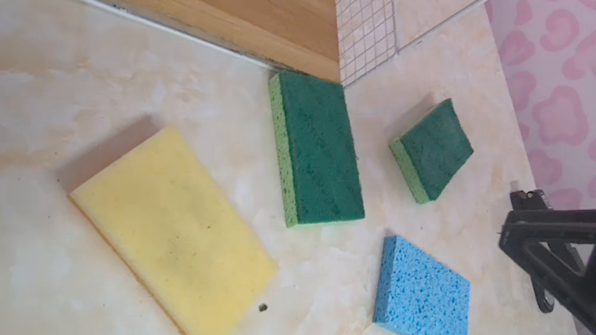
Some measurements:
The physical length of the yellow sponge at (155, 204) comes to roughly 4.4 inches.
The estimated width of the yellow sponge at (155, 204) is 2.6 inches.
